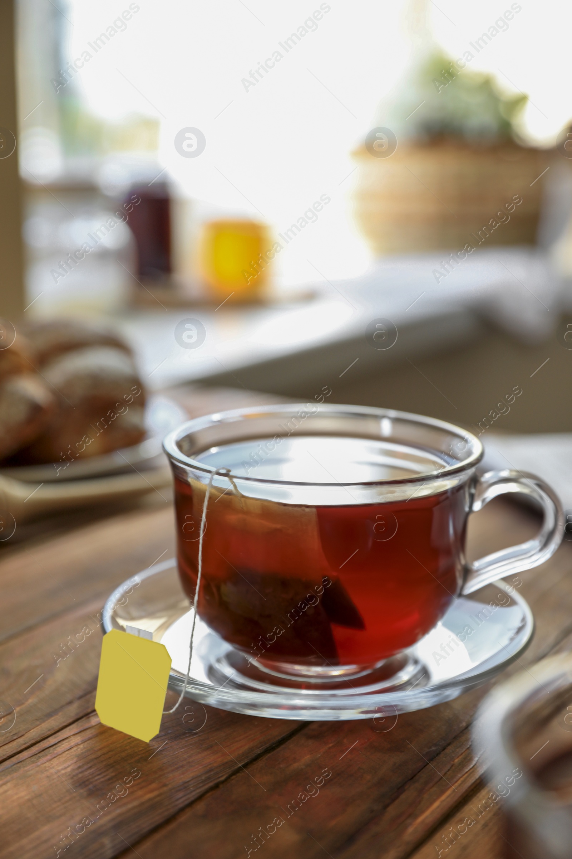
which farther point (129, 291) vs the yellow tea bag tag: point (129, 291)
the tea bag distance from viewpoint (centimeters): 38.4
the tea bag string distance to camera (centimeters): 39.2
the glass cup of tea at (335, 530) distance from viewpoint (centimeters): 37.8
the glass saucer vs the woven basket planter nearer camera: glass saucer
